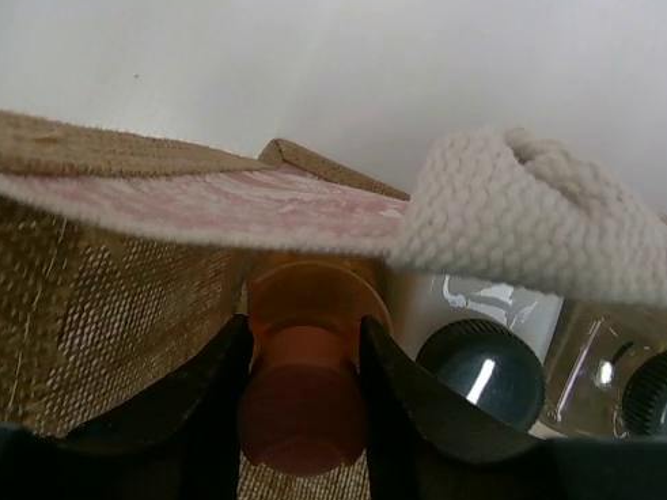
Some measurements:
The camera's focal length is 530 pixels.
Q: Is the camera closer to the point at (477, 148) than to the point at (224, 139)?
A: yes
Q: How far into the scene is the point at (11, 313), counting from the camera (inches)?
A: 3.3 inches
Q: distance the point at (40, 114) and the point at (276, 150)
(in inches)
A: 6.0 inches
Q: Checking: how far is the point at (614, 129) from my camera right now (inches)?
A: 12.5 inches
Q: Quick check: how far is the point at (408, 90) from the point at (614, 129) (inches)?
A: 4.9 inches
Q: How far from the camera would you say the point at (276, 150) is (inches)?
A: 12.6 inches
